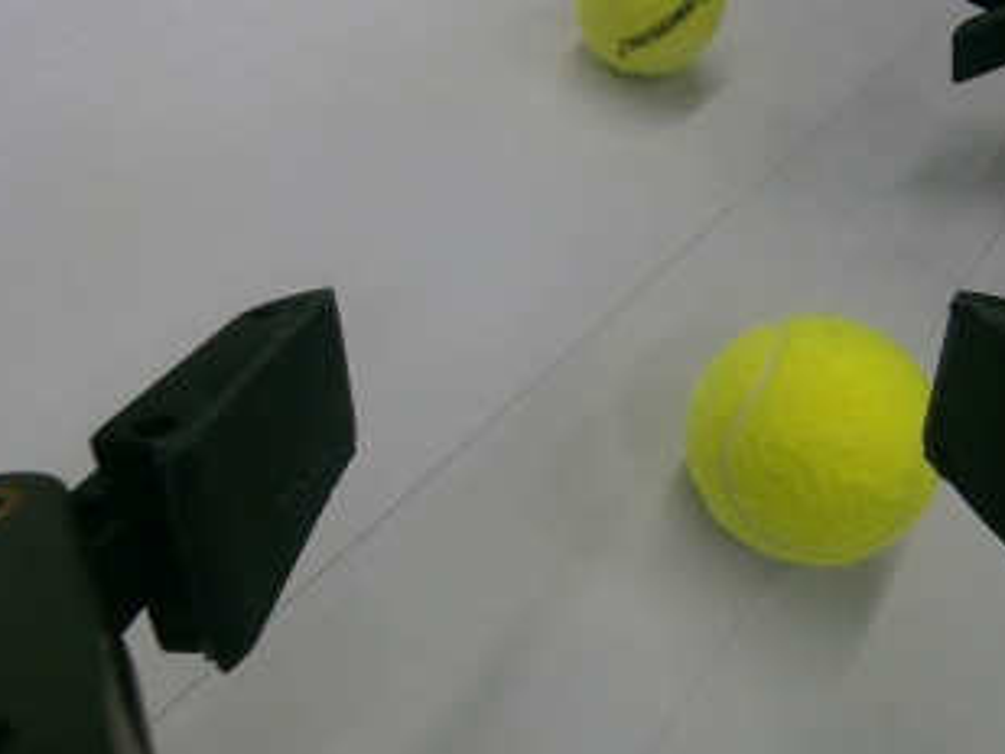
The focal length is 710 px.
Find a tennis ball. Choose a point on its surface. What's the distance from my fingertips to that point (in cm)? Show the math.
Where the fingertips would meet: pixel (626, 359), depth ≈ 10.8 cm
Tennis ball: pixel (811, 476), depth ≈ 16.2 cm
Ahead = object depth - fingertip depth = 16.2 - 10.8 = 5.4 cm
Right of the fingertips ≈ 4.5 cm
Down from the fingertips ≈ 2.4 cm
Total distance = √(ahead² + right² + down²) = √(5.4² + 4.5² + 2.4²) = 7.4 cm
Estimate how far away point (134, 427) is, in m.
0.066
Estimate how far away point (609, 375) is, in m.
0.234
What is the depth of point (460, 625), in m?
0.181
